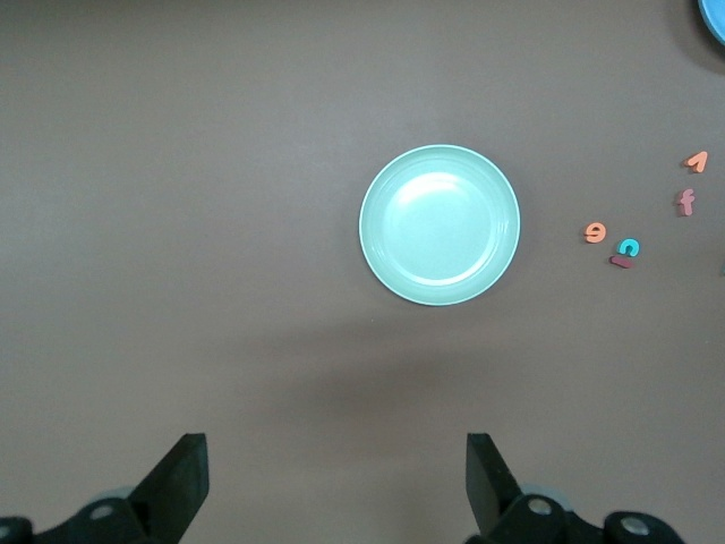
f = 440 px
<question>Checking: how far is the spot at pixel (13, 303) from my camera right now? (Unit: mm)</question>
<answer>Approx. 579 millimetres.</answer>
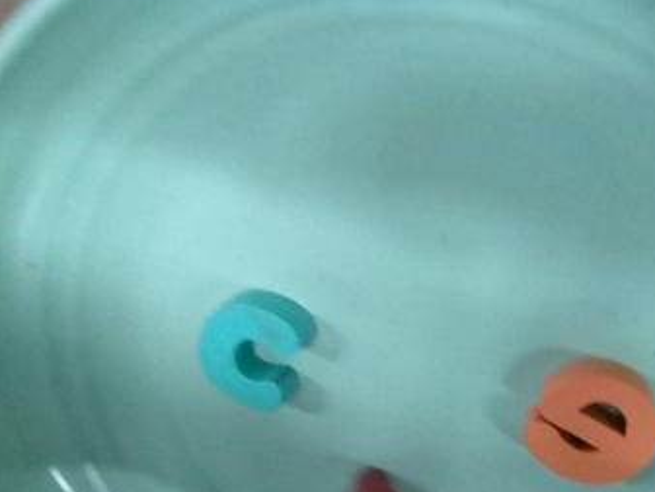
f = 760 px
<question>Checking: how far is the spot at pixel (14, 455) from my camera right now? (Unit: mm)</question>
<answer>Approx. 176 millimetres.</answer>
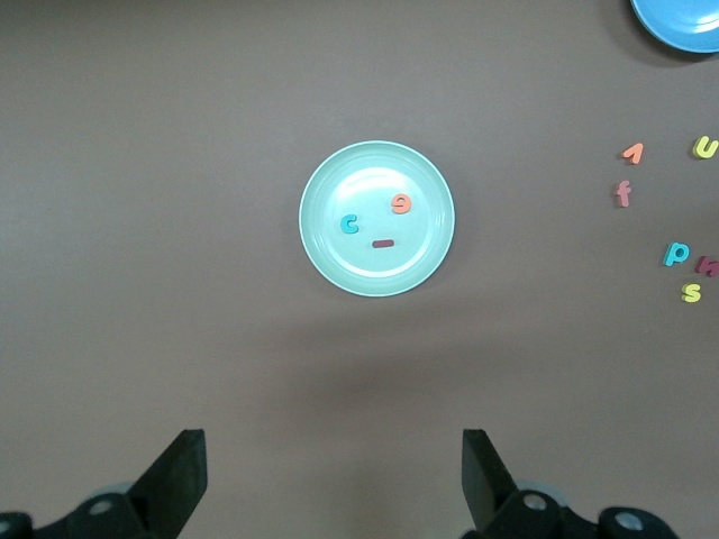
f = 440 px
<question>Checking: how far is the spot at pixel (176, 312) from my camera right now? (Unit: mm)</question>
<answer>Approx. 605 millimetres.</answer>
